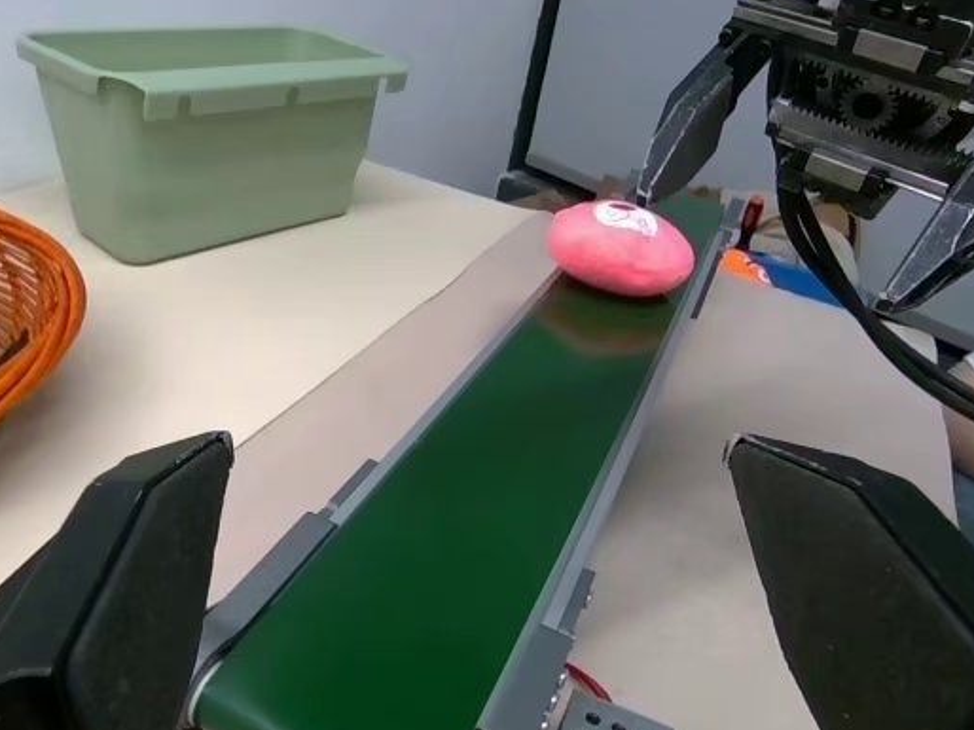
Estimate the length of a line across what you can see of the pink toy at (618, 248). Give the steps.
True span ≈ 9.2 cm
Edge pixels: (553, 222), (688, 276)
Apparent span = sqrt((688 - 553)^2 + (276 - 222)^2) = 145 px
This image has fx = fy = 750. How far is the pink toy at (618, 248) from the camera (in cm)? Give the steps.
Depth = focal length * true span / apparent span = 750 * 9.2 / 145 = 47.6 cm
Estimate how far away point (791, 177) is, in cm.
23.6
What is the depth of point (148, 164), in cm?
49.3
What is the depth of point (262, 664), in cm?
22.5
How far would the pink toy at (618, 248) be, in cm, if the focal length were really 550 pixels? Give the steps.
Depth = focal length * true span / apparent span = 550 * 9.2 / 145 = 34.9 cm
